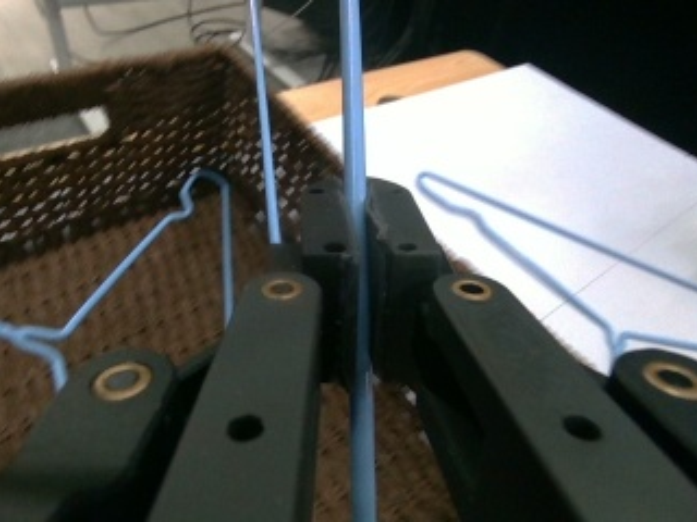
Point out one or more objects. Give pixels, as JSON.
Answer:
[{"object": "wire", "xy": [353, 131]}]

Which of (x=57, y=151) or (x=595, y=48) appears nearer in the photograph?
(x=57, y=151)

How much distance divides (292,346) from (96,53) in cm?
215.3

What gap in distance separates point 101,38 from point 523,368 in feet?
7.519

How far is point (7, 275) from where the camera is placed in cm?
30.0

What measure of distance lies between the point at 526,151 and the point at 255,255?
0.351 metres

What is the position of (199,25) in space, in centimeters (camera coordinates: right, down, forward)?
(-66.5, -105.1, 205.3)

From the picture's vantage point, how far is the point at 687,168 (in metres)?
0.591

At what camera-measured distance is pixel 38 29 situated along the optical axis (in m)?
1.843

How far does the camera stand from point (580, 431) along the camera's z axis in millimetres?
56

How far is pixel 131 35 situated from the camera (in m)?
1.943

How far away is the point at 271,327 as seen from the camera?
6.9 centimetres

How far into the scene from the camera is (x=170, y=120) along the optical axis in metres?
0.342

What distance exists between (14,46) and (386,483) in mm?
2164

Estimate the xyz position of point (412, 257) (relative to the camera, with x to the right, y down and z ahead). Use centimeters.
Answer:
(1.1, -0.1, 8.5)

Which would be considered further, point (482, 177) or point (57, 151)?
point (482, 177)

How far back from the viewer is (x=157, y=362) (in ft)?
0.212

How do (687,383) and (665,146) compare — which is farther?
(665,146)
